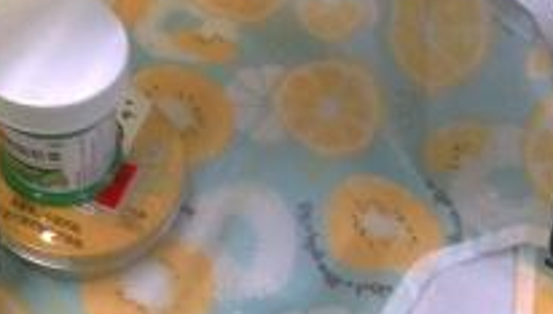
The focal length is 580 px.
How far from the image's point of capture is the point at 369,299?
0.204m

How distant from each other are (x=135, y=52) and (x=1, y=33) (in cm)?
10.1

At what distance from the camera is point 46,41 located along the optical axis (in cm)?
15.3

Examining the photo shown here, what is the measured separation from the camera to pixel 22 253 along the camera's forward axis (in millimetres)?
176

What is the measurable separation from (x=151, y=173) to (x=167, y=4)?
10.4 cm

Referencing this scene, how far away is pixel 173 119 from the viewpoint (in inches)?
9.29

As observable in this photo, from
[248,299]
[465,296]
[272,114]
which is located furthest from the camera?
[272,114]

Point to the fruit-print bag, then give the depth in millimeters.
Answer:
(336,114), 254 millimeters

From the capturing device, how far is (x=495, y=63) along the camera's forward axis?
0.708ft

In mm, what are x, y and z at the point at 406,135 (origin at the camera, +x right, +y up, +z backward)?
(53, 9, -247)

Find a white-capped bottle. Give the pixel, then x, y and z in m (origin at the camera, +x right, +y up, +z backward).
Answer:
(49, 95), at (-0.058, 0.016, -0.145)

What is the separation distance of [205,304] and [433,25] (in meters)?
0.132

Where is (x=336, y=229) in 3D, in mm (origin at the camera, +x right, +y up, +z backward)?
(23, -28, -225)

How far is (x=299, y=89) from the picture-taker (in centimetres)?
25.8

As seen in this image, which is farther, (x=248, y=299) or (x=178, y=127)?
(x=178, y=127)

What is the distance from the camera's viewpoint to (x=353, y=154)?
0.246 metres

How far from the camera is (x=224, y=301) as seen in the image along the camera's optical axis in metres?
0.198

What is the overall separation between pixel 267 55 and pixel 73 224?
4.86 inches

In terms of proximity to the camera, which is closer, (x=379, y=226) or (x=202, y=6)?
(x=379, y=226)
